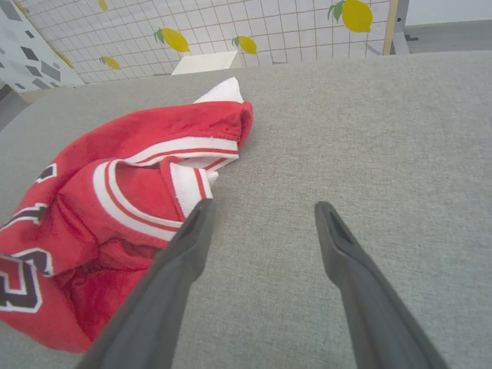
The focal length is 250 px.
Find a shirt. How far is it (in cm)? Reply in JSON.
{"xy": [81, 205], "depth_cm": 15.9}
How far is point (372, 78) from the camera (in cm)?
28.3
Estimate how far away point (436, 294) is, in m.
0.15
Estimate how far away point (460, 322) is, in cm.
14.2
